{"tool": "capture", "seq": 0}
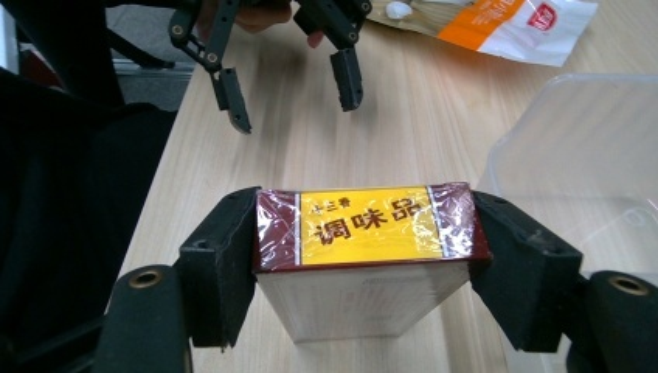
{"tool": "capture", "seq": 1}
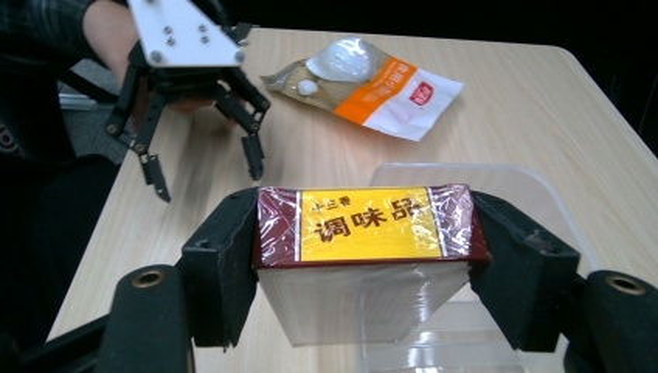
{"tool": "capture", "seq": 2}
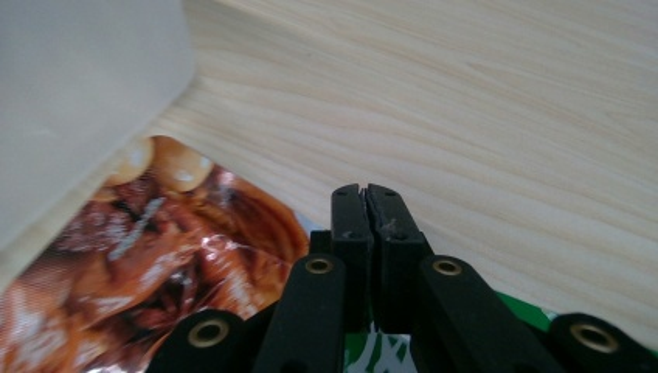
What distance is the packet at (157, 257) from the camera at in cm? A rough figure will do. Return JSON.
{"estimate_cm": 12}
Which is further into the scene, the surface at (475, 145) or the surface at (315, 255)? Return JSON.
{"estimate": "surface at (475, 145)"}
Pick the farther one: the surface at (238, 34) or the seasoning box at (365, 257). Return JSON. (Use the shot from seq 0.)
{"estimate": "surface at (238, 34)"}
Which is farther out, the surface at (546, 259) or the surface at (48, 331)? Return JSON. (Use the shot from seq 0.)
{"estimate": "surface at (48, 331)"}
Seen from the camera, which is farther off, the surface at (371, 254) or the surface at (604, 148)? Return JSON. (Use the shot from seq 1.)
{"estimate": "surface at (604, 148)"}
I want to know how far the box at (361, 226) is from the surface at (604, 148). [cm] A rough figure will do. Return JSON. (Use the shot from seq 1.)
{"estimate_cm": 46}
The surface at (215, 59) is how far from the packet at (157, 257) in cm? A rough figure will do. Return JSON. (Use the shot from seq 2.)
{"estimate_cm": 11}
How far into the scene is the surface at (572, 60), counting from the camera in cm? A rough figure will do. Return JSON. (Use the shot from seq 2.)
{"estimate_cm": 19}
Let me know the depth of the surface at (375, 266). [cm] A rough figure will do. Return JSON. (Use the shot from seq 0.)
{"estimate_cm": 8}
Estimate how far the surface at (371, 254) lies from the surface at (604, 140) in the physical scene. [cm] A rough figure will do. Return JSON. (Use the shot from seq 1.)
{"estimate_cm": 48}
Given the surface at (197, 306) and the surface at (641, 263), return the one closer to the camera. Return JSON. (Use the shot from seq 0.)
{"estimate": "surface at (197, 306)"}
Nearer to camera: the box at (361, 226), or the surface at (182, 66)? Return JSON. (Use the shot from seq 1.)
{"estimate": "box at (361, 226)"}
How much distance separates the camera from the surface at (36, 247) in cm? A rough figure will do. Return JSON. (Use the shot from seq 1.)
{"estimate_cm": 34}
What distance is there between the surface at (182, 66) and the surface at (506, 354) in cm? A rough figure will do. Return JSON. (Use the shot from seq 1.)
{"estimate_cm": 30}
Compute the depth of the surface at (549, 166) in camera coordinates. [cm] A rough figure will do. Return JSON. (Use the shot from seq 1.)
{"estimate_cm": 38}
